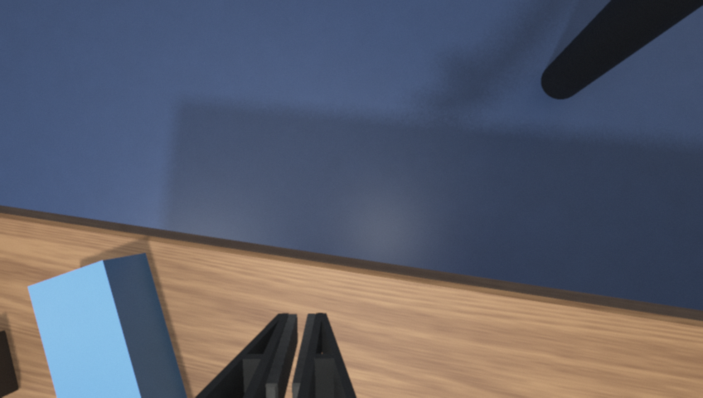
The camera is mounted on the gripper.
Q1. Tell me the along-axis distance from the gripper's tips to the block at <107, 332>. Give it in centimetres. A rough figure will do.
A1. 5

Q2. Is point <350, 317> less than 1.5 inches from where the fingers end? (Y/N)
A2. N

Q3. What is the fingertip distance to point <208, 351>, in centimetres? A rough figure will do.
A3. 10

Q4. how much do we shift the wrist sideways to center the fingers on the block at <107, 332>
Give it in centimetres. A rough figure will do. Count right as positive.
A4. -9

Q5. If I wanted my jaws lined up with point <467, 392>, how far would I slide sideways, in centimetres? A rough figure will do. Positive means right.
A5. +6

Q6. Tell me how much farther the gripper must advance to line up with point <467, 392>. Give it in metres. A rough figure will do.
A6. 0.05

